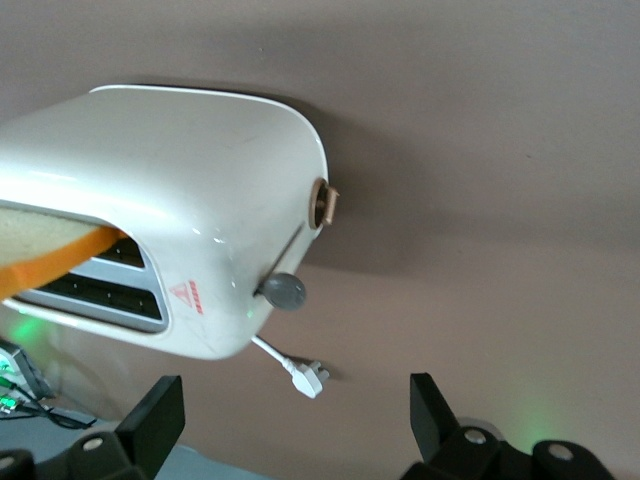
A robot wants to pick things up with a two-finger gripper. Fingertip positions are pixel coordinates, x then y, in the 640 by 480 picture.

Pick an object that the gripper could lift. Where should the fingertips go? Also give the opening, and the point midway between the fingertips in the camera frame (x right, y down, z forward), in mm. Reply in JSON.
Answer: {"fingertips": [[294, 349], [338, 385]], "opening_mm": 73, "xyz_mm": [-9, 152, 460]}

